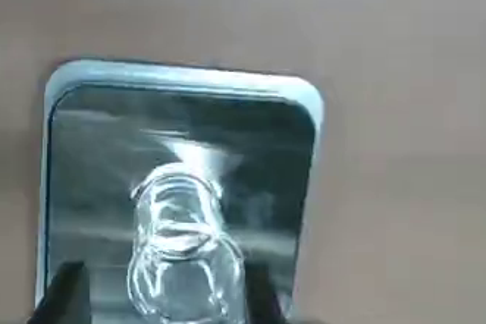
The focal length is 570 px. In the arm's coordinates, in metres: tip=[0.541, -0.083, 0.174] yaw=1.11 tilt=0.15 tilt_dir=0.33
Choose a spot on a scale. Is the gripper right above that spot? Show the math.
Scale: at (238, 132)
Spot straight below the gripper: (154, 134)
Error right in the image ≈ 0.043 m
Error up in the image ≈ -0.001 m
Image right, in the arm's axes = (cos(yaw), sin(yaw)) = (cos(1.11), sin(1.11)) = (0.445, 0.896)
Image up, in the arm's axes = (-sin(yaw), cos(yaw)) = (-0.896, 0.445)
Move = error right × image right + error up × image up = 0.043 × (0.445, 0.896) + (-0.001) × (-0.896, 0.445) = (0.020, 0.038) m
New position = tip + move = (0.541, -0.083) + (0.020, 0.038) = (0.561, -0.045) m
Distance to move = √(0.020² + 0.038²) = 0.043 m
Lined up (within 0.02 m)? 0.043 ≥ 0.02, so no
